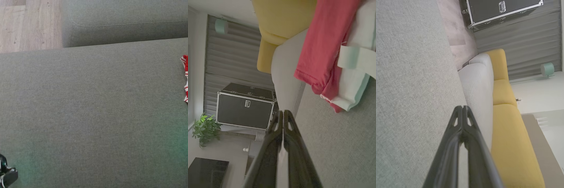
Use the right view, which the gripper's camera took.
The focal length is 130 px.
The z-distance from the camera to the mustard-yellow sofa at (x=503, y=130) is one hundred twenty-two centimetres.
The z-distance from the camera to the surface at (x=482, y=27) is two hundred ninety-one centimetres.
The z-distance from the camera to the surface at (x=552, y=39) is three hundred twenty-two centimetres.
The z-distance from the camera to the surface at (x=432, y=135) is eighteen centimetres.
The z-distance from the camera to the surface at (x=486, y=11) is two hundred twenty-three centimetres.
